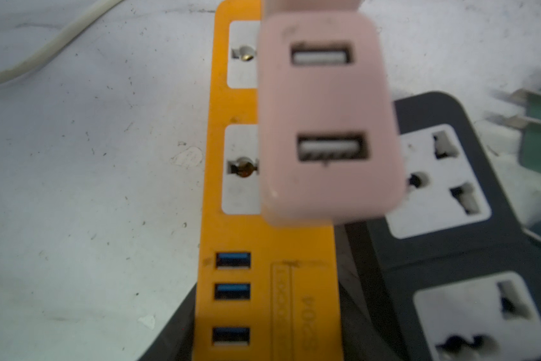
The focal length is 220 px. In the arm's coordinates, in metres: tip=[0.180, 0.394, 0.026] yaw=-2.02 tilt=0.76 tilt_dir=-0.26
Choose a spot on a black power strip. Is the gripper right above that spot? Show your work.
Black power strip: pixel (444, 248)
Spot straight below the gripper: (263, 291)
Offset right in the image ≈ 0.065 m
Offset up in the image ≈ 0.018 m
Image right, in the arm's axes = (cos(yaw), sin(yaw)) = (cos(-2.02), sin(-2.02)) = (-0.434, -0.901)
Image up, in the arm's axes = (-sin(yaw), cos(yaw)) = (0.901, -0.434)
Move = offset right · image right + offset up · image up = 0.065 · (-0.434, -0.901) + 0.018 · (0.901, -0.434) = (-0.012, -0.066) m
Goal = tip + move = (0.180, 0.394) + (-0.012, -0.066) = (0.168, 0.328) m
Length of the move = √((-0.012)² + (-0.066)²) = 0.067 m
Lined up (within 0.02 m)? 0.067 ≥ 0.02, so no
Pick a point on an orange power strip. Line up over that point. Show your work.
Orange power strip: pixel (237, 234)
Spot straight below the gripper: (263, 291)
Offset right in the image ≈ -0.003 m
Offset up in the image ≈ 0.023 m
Image right, in the arm's axes = (cos(yaw), sin(yaw)) = (cos(-2.02), sin(-2.02)) = (-0.434, -0.901)
Image up, in the arm's axes = (-sin(yaw), cos(yaw)) = (0.901, -0.434)
Move = offset right · image right + offset up · image up = -0.003 · (-0.434, -0.901) + 0.023 · (0.901, -0.434) = (0.022, -0.007) m
Goal = tip + move = (0.180, 0.394) + (0.022, -0.007) = (0.202, 0.387) m
Length of the move = √(0.022² + (-0.007)²) = 0.023 m
Lined up to begin with (within 0.02 m)? 0.023 ≥ 0.02, so no
